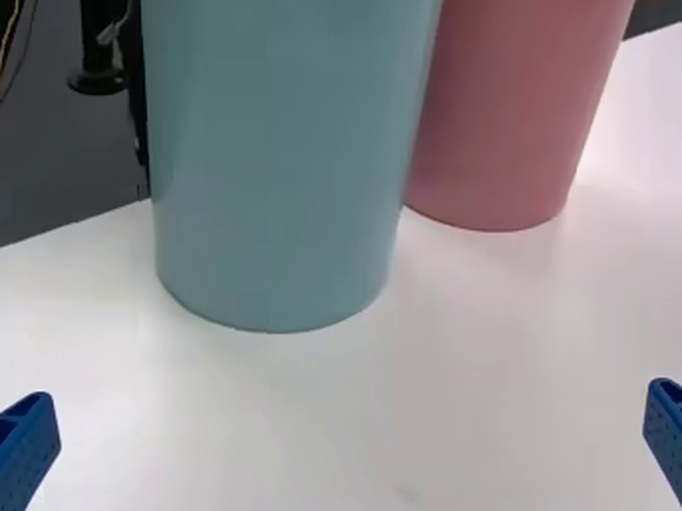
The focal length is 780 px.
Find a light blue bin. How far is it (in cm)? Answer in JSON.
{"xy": [281, 86], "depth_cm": 35.5}
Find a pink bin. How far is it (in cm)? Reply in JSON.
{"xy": [531, 46], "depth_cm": 47.0}
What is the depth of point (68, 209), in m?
1.963
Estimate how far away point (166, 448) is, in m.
0.376
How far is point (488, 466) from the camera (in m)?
0.384
